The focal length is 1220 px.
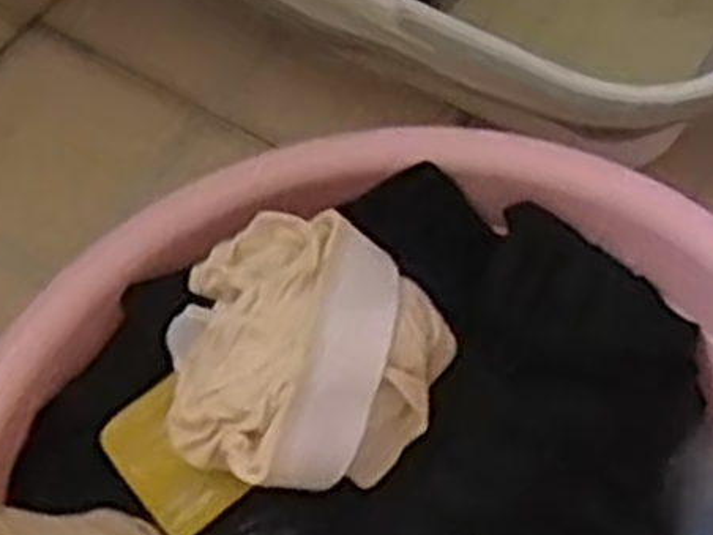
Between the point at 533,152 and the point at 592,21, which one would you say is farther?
the point at 592,21

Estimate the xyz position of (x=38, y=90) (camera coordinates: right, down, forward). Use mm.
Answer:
(-210, -118, 830)

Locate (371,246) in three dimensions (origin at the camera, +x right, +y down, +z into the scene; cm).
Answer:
(0.7, -0.9, 52.2)

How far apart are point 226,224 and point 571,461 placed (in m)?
0.19

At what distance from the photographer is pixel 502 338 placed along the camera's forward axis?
549 millimetres

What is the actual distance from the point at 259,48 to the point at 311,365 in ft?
1.25

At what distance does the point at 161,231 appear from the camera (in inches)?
22.53

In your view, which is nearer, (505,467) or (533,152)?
(505,467)

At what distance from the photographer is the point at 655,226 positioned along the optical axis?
57.1 centimetres

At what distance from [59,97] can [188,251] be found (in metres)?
0.30

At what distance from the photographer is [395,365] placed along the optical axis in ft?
1.63

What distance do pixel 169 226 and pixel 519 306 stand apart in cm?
16.6

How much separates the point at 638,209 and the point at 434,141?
0.338ft

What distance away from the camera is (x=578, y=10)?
82.3cm

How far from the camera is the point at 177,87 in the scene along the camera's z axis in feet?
2.70

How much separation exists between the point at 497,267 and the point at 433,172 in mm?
57

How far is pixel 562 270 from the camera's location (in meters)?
0.58

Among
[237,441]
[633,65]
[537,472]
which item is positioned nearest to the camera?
[237,441]

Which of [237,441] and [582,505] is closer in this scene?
[237,441]

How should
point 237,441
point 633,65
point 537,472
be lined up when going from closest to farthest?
point 237,441, point 537,472, point 633,65

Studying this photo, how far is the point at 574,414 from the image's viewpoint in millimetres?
543

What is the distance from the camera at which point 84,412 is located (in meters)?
0.56

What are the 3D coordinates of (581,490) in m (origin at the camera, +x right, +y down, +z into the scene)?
(0.099, 0.098, 0.531)
